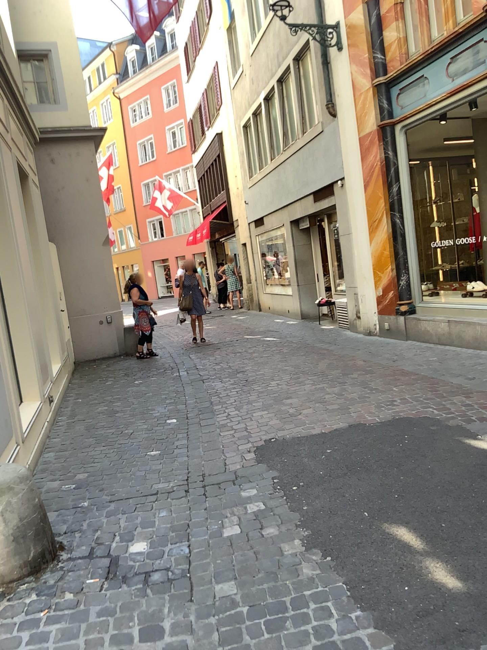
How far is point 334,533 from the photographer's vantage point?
2.59 m

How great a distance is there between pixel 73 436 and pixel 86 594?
8.17 feet

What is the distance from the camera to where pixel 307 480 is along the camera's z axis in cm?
325

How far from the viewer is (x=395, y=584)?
215 cm

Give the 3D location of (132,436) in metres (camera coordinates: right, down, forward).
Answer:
(-0.95, 0.96, 4.59)

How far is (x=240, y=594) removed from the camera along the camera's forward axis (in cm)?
225

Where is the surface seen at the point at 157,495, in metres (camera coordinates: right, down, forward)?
(-0.53, 1.05, 3.34)

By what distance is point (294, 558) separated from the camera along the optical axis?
2441mm

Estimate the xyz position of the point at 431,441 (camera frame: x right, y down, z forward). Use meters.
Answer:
(1.22, 0.77, 3.56)

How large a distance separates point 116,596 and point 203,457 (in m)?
1.64

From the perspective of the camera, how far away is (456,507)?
8.75 ft

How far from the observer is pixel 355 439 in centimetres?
380

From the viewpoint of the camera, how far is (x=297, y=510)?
114 inches

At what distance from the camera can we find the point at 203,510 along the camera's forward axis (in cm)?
306

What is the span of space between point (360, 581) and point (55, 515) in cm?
183
